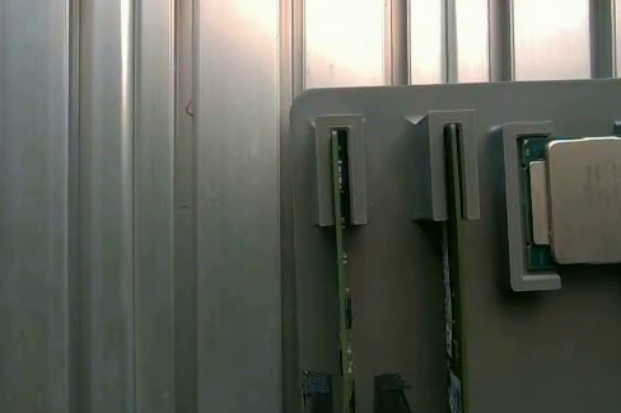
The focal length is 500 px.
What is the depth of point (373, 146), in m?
0.182
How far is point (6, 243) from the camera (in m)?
0.185
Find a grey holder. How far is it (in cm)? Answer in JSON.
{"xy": [559, 388], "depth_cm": 18.1}
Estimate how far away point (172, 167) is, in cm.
18.8
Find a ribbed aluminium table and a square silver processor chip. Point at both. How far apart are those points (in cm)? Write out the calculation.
Ribbed aluminium table: at (75, 209), depth ≈ 18.6 cm
Square silver processor chip: at (601, 201), depth ≈ 16.9 cm
Difference across the image ≈ 18.7 cm
Depth difference = 18.6 − 16.9 = 1.7 cm
Total distance = √(difference across the image² + depth difference²) = √(18.7² + 1.7²) = 18.8 cm
